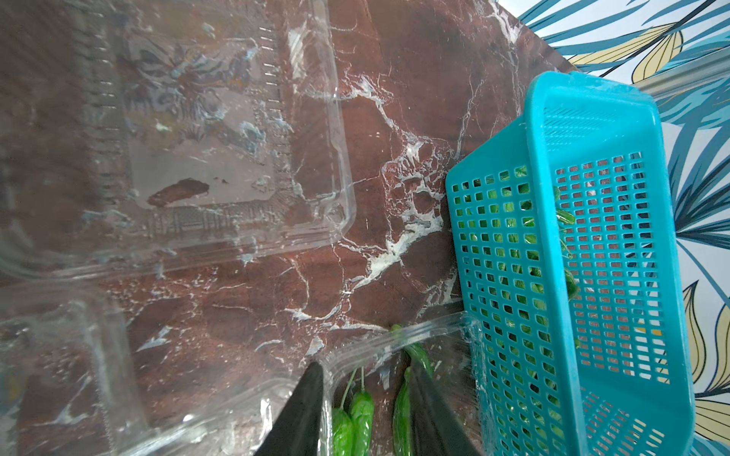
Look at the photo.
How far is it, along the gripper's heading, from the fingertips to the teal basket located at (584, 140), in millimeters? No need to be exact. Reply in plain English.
Roughly 242 mm ahead of the tips.

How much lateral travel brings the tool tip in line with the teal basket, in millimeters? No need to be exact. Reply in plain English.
Roughly 254 mm to the right.

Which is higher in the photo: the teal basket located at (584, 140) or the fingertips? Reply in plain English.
The teal basket located at (584, 140) is higher in the photo.

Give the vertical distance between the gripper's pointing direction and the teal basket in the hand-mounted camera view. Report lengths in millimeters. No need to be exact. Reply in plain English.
Shift 39 mm up to line up.

